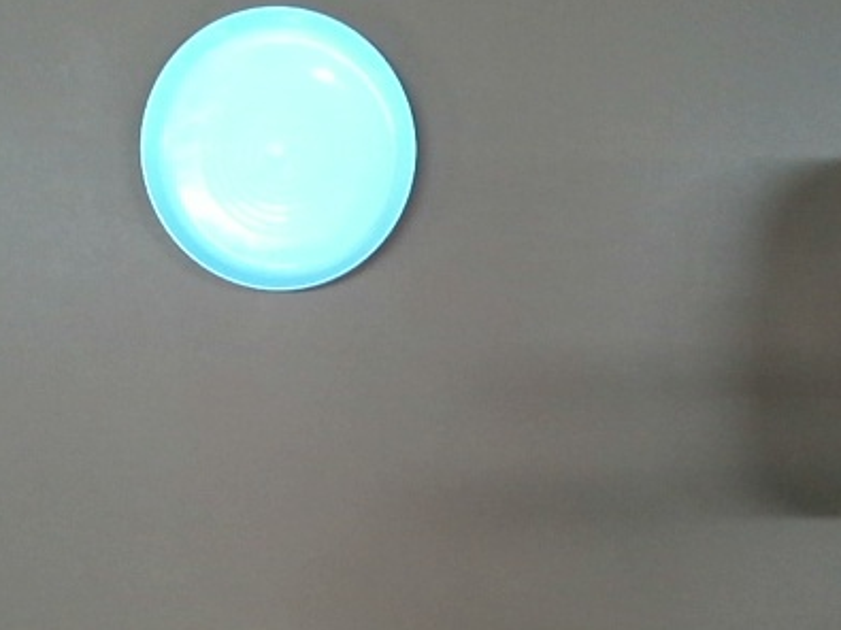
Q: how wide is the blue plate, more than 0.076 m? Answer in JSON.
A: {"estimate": true}
